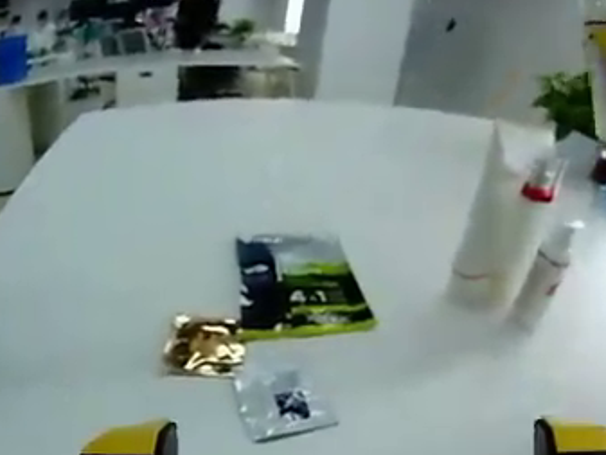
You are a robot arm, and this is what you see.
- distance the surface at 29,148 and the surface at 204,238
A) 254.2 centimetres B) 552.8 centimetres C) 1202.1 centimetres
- A
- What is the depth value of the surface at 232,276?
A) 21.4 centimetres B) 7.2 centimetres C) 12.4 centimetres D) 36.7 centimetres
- D
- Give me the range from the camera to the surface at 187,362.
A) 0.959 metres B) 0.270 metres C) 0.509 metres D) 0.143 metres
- B
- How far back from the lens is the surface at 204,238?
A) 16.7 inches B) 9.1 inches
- A
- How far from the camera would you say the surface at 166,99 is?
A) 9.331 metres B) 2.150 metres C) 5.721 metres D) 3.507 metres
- B
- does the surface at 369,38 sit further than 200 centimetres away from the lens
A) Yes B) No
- A
